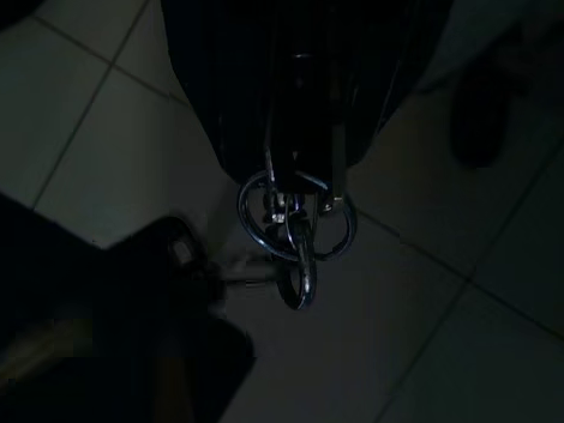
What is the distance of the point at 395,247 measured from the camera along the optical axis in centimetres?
71.0

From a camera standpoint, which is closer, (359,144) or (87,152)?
(359,144)

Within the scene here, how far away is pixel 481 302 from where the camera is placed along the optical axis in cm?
73.2

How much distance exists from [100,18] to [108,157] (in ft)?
0.630

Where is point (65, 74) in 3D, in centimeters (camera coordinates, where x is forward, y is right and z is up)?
(65.5, -30.6, 19.3)

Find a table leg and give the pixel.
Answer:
(177, 416)

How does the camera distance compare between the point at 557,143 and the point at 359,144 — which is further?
the point at 557,143

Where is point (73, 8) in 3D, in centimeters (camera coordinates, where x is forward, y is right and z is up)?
(64.6, -28.8, 28.1)

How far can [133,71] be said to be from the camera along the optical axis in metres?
0.663

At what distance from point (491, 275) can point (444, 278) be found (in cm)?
7.1

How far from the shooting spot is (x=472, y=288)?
728mm

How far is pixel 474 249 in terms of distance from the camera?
28.38 inches

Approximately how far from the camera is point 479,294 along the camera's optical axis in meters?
0.730

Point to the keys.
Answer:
(294, 236)

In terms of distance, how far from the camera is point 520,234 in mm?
722

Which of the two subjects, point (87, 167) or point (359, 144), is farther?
point (87, 167)

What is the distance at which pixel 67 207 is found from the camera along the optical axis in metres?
0.667

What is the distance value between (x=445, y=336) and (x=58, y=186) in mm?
620

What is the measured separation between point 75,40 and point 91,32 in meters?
0.026
